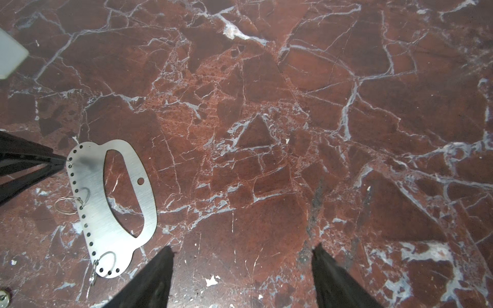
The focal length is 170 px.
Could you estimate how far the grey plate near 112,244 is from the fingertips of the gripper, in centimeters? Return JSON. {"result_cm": 17.4}
